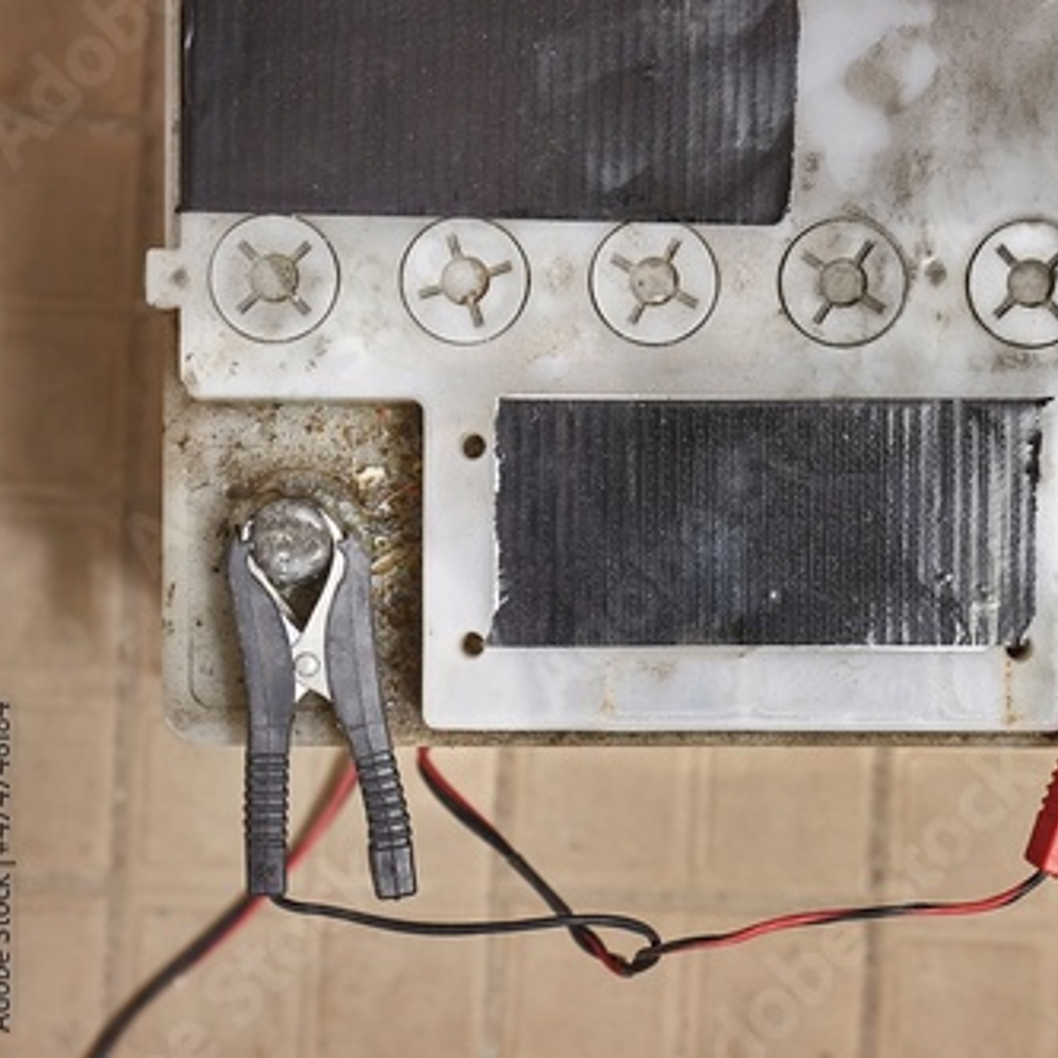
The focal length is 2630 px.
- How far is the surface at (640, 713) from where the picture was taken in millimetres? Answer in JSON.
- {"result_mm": 427}
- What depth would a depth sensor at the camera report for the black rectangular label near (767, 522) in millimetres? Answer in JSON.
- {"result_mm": 425}
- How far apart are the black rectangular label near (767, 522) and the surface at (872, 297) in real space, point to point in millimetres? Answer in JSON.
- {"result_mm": 40}
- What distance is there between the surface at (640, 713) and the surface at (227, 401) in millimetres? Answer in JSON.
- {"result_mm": 84}
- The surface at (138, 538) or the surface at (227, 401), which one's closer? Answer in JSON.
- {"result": "surface at (227, 401)"}
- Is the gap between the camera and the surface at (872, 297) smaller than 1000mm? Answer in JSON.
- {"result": true}
